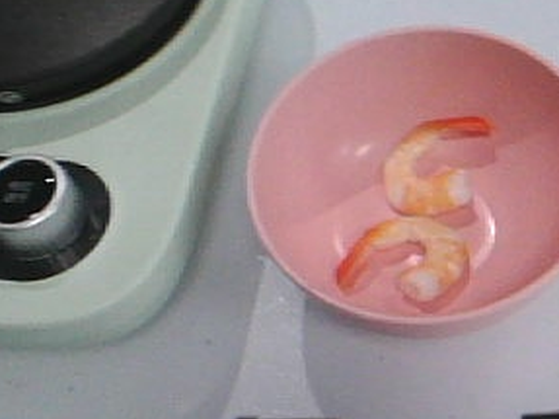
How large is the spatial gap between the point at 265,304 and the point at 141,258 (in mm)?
66

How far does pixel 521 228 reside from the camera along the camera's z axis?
14.87 inches

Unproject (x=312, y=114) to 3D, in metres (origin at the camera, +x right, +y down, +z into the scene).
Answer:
(0.013, -0.039, 0.391)

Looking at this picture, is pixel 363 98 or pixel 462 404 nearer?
pixel 462 404

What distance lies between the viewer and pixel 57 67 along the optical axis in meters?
0.390

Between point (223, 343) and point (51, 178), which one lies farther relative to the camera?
point (223, 343)

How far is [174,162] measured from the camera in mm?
376

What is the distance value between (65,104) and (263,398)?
141 millimetres

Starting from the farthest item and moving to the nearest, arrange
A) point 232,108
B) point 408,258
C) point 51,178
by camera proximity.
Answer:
point 232,108, point 408,258, point 51,178

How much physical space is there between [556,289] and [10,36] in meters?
0.252

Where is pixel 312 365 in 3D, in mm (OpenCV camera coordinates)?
(13, 62, 382)

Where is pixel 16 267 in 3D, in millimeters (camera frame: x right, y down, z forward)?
(-93, 21, 360)

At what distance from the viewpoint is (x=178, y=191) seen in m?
0.369

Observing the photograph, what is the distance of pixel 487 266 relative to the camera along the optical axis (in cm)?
37.8

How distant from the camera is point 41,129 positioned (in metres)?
0.395

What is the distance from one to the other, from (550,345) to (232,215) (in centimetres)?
14.9

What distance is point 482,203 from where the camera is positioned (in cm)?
39.4

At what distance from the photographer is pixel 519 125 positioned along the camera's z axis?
15.50 inches

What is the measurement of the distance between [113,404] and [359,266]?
11.1cm

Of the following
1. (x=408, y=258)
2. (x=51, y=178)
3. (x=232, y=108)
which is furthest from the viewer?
(x=232, y=108)

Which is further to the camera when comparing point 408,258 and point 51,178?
point 408,258

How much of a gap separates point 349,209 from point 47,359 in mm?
136

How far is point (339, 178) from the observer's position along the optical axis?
40.1 cm
